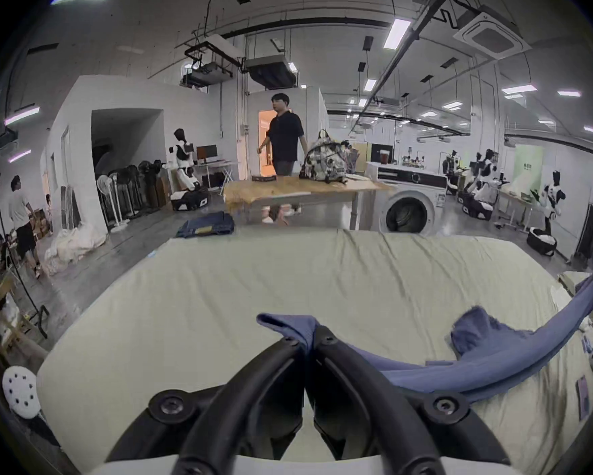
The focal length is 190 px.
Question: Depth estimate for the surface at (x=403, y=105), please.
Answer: About 574.8 centimetres.

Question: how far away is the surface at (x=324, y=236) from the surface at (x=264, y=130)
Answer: About 642.6 centimetres.

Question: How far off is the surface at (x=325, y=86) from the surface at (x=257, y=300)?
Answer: About 868.3 centimetres.

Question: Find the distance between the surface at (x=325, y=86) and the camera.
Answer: About 625.7 centimetres.

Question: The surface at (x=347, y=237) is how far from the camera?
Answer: About 80.2 centimetres.

